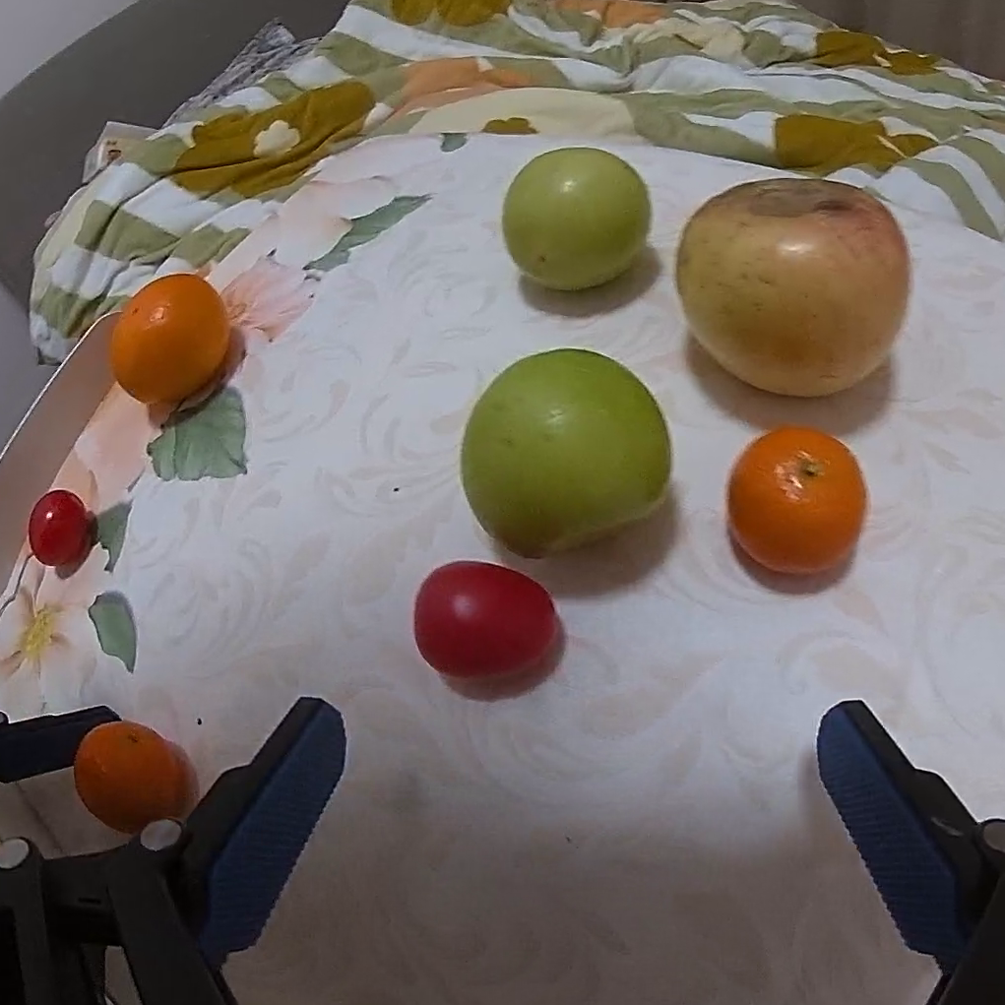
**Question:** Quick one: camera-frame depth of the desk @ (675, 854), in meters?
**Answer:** 0.128

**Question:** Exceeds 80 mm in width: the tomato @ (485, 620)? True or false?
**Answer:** False

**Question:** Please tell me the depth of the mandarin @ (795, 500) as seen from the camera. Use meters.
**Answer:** 0.135

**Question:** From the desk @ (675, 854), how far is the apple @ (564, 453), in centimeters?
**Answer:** 9.6

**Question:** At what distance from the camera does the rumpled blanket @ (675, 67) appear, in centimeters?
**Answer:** 63.0

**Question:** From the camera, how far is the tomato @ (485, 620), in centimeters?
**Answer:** 13.8

